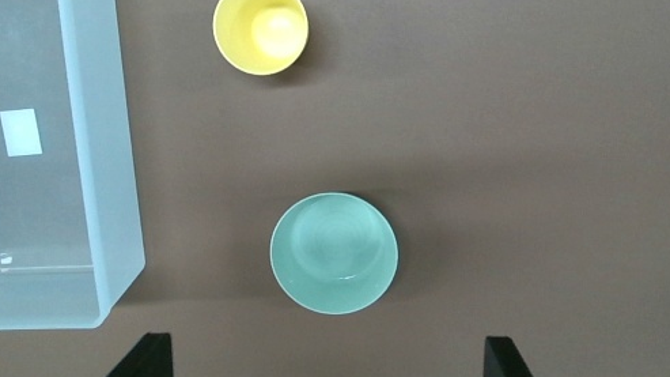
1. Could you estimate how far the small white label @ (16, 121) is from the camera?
Approximately 52.2 centimetres.
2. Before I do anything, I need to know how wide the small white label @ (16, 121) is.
Approximately 3.4 centimetres.
